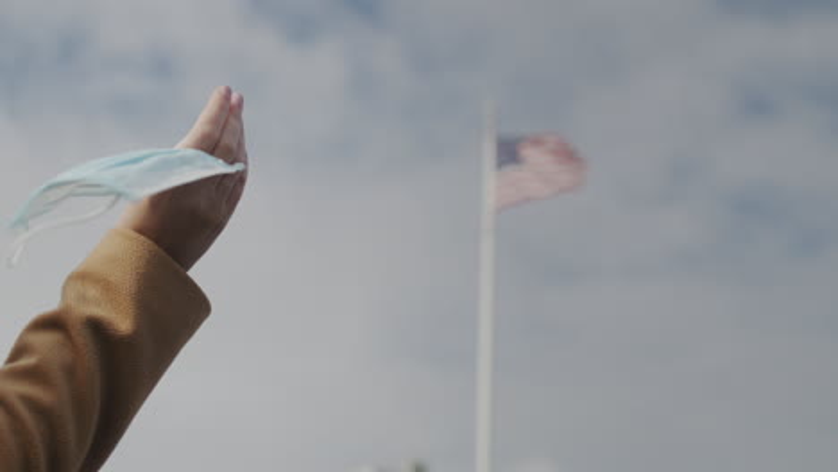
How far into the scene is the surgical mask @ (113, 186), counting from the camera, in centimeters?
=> 137 centimeters
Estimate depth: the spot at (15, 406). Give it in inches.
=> 55 inches
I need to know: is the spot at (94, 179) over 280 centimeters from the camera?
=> no
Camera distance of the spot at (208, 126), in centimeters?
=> 157 centimeters
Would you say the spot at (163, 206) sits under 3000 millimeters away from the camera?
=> yes
